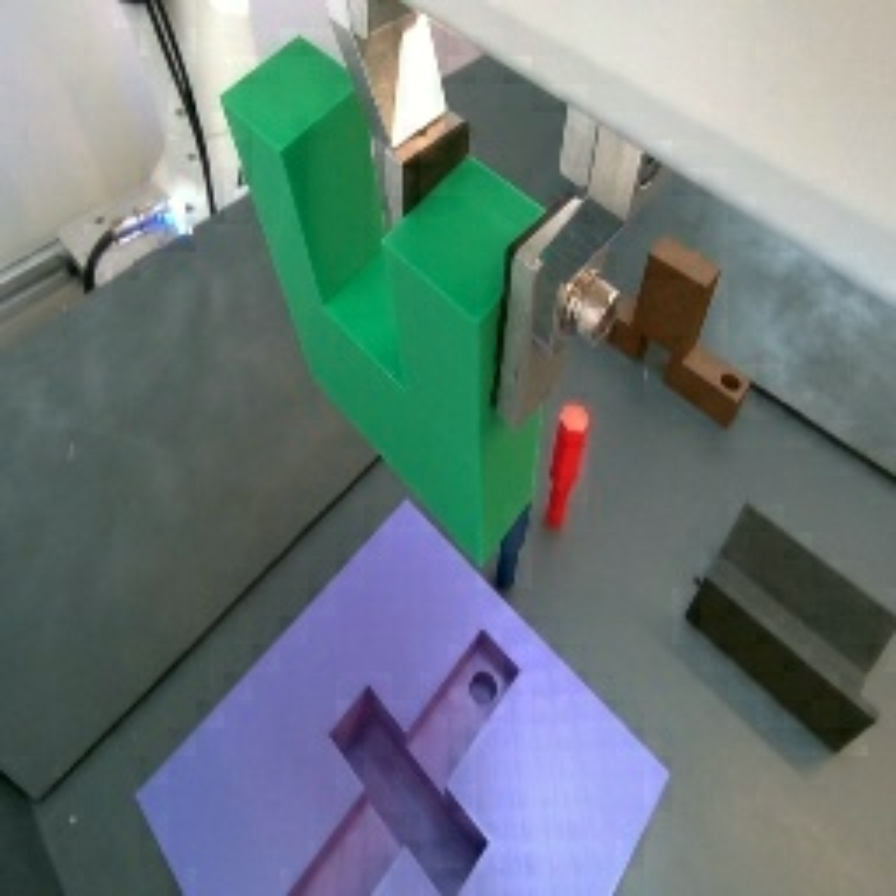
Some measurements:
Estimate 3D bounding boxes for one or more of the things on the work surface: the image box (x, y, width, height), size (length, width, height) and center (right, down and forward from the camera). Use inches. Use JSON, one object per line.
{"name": "red peg", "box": [546, 402, 42, 126], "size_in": [0.9, 0.8, 3.9], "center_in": [3.7, 0.7, 17.9]}

